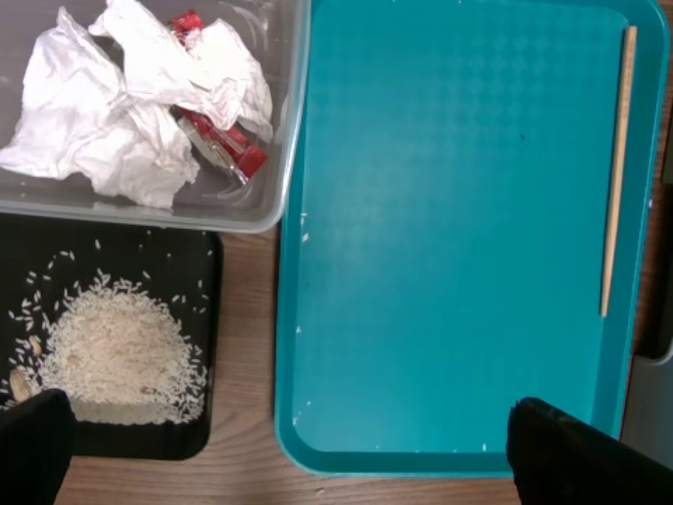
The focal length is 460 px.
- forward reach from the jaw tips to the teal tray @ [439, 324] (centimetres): 25.4
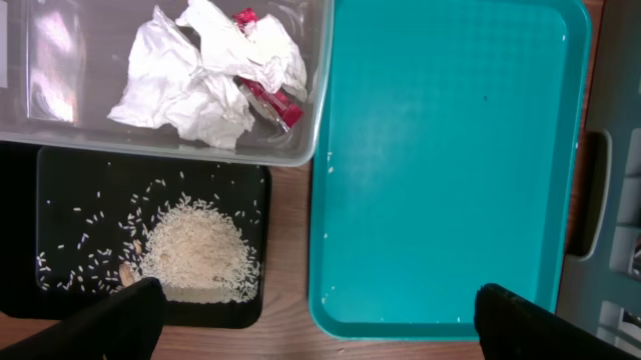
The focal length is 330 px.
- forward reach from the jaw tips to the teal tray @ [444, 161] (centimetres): 28.3
